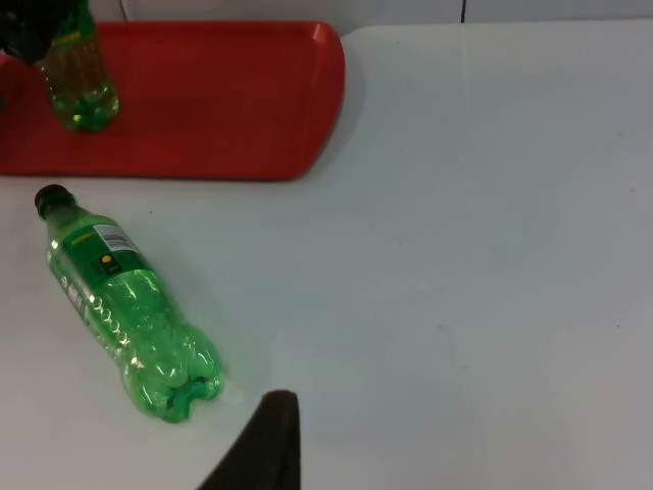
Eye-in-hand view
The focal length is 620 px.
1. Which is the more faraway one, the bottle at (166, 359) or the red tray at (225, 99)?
the red tray
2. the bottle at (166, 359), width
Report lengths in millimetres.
The bottle at (166, 359): about 59 mm.
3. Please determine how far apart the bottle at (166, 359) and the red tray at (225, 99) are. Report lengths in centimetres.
approx 34.2 cm
